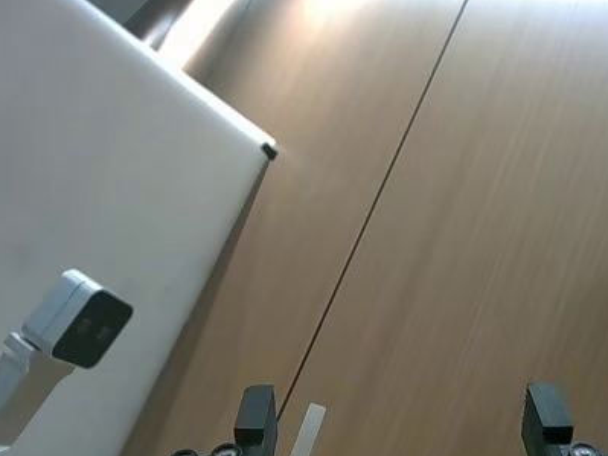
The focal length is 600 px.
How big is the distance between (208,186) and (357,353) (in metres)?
0.49

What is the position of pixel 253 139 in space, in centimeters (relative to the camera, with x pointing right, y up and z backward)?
(-8.2, 14.7, -103.9)

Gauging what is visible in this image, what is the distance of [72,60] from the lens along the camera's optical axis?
0.89 meters

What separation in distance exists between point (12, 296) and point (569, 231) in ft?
2.43

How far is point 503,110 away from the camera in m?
0.62

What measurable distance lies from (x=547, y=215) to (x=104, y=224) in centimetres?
65.9

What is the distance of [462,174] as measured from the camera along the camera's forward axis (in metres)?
0.62

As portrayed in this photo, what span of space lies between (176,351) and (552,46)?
27.21 inches

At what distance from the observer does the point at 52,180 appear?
884 mm

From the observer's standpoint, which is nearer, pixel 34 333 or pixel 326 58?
pixel 34 333

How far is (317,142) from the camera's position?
925mm

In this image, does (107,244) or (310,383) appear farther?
(107,244)

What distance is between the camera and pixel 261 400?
0.17m

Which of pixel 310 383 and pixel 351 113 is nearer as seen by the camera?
pixel 310 383

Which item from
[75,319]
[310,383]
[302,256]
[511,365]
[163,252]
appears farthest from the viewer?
[163,252]

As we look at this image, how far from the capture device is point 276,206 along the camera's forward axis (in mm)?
924

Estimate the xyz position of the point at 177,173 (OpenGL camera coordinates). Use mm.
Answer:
(-197, 84, -976)

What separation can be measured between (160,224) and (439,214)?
0.50m

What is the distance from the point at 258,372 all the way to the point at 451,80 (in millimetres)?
430

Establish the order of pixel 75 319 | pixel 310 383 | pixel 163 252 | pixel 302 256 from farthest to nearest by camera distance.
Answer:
pixel 163 252 > pixel 302 256 > pixel 310 383 > pixel 75 319

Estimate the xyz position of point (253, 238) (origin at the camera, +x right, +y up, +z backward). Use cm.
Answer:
(-7.5, -1.8, -93.3)

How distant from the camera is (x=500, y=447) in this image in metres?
0.42

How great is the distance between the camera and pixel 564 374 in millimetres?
410
